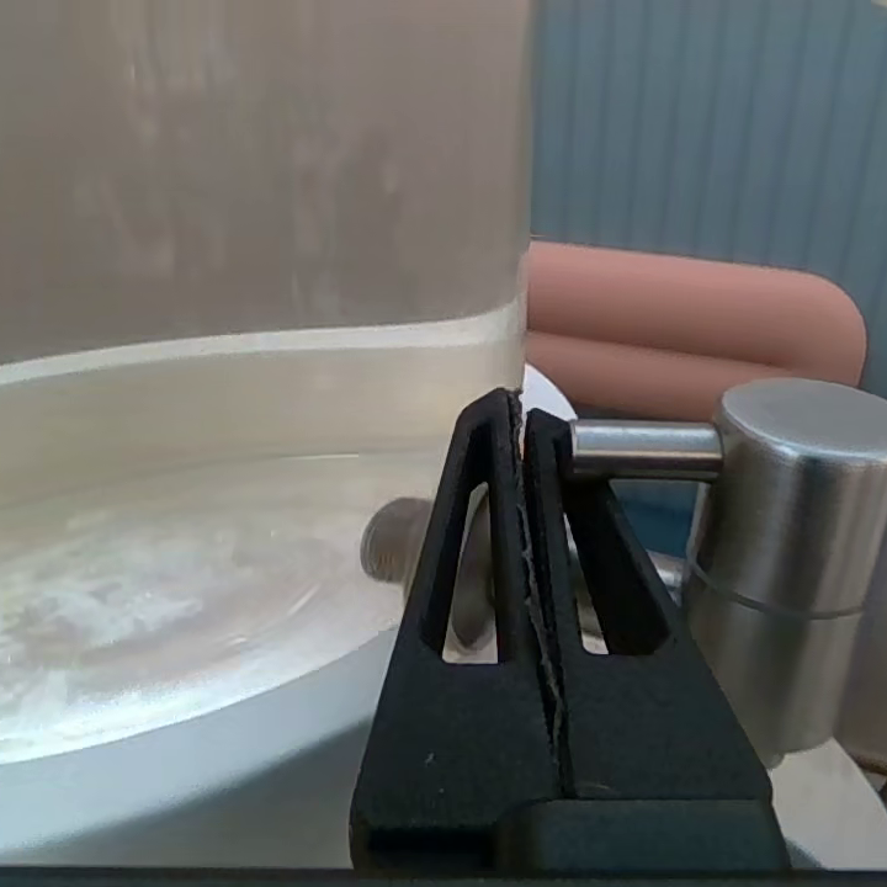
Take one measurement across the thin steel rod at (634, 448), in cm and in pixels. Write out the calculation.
True size ≈ 2.4 cm
Edge pixels: (571, 448), (722, 450)
Apparent size = √((722 - 571)² + (450 - 448)²) = 151 px
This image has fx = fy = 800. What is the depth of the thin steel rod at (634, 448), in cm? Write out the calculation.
Distance = focal length × true size / apparent size = 800 × 2.4 / 151 = 12.7 cm
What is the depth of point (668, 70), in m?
0.943
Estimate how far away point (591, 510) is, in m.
0.121
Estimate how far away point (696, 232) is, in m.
1.019
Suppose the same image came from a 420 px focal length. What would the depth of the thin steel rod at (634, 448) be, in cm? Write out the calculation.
Distance = focal length × true size / apparent size = 420 × 2.4 / 151 = 6.7 cm
